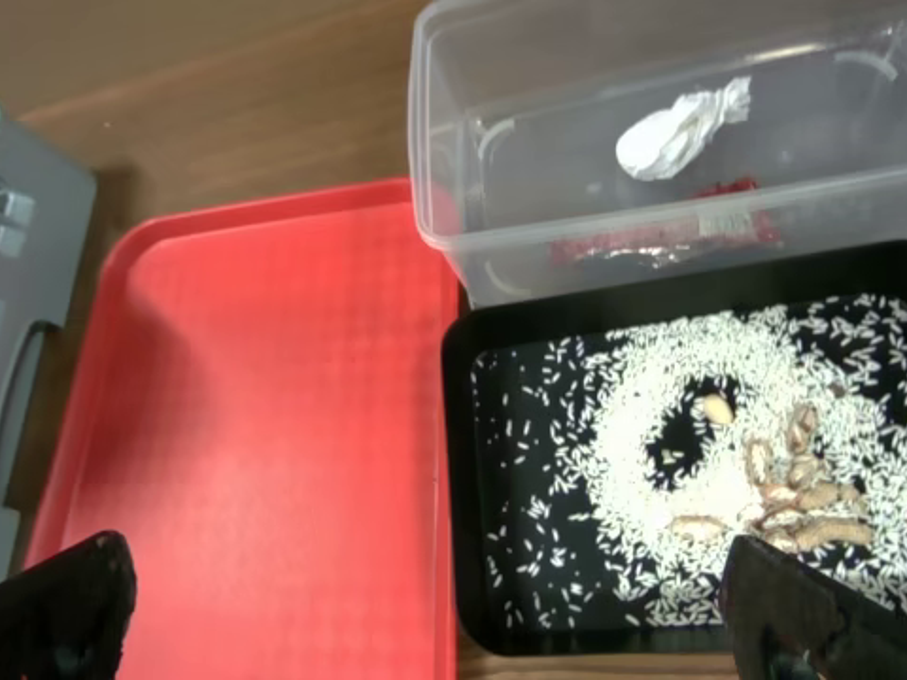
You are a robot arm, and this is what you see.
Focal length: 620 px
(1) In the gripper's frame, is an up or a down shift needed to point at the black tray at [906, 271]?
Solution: It's down in the gripper's frame.
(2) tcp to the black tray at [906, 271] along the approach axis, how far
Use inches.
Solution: Roughly 9.5 inches ahead of the tips.
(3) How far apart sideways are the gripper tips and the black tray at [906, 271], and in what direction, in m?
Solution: Just about 0.256 metres to the right.
